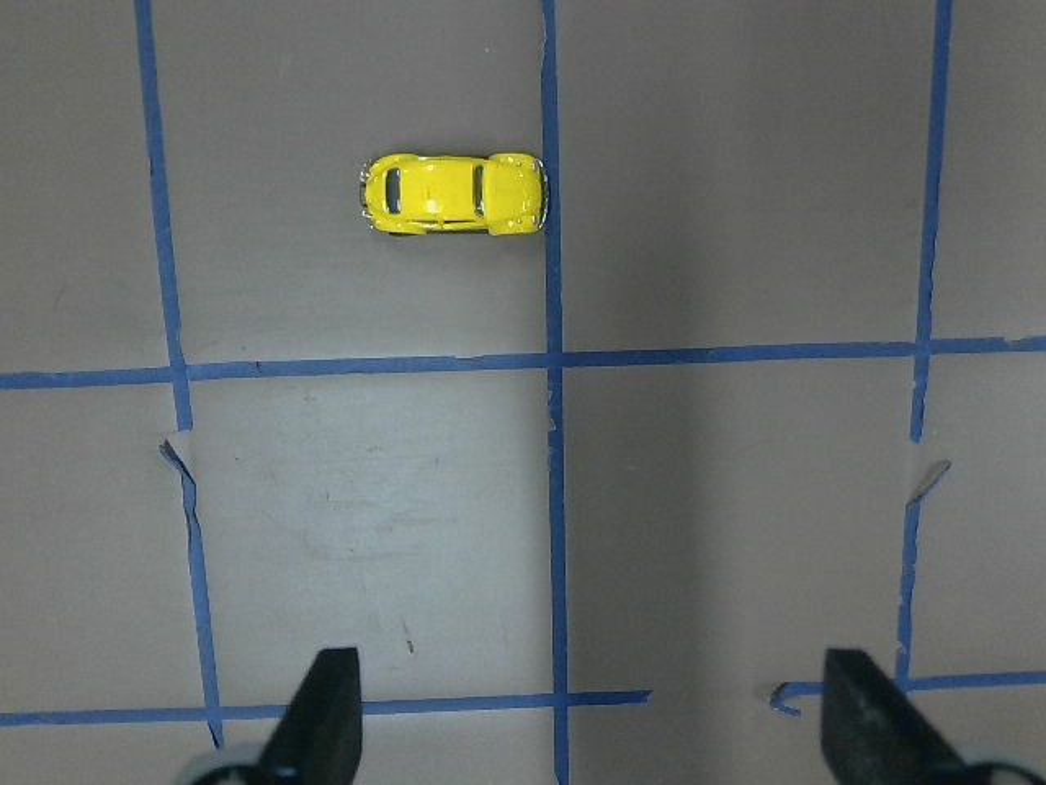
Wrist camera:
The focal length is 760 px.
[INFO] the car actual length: 11.6 centimetres
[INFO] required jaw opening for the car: 4.4 centimetres
